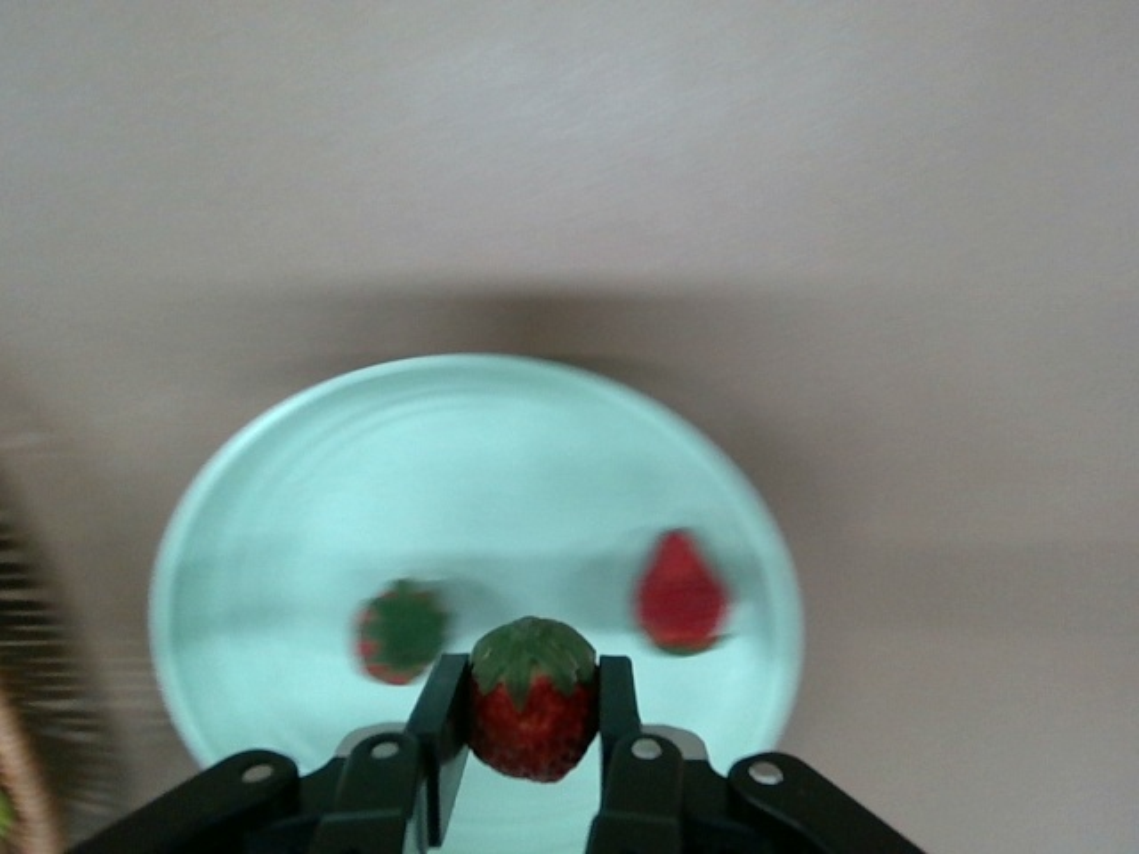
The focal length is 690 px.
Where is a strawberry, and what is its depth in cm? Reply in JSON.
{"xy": [533, 700], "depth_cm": 13.7}
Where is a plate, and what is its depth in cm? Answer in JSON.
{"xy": [269, 518], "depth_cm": 21.5}
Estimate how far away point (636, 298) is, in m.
0.206
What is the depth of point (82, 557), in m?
0.231
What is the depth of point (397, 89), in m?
0.188
